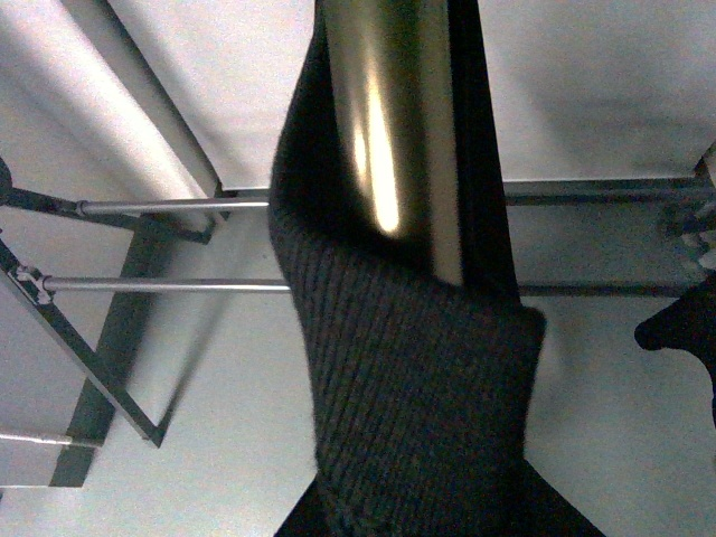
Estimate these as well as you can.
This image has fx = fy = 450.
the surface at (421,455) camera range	6 cm
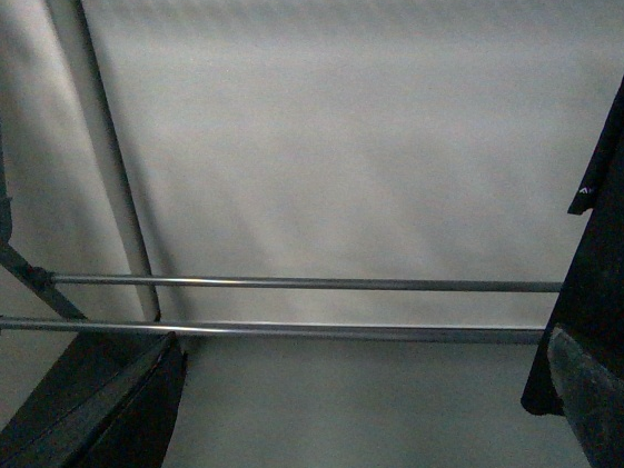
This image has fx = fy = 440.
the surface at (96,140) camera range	118 cm
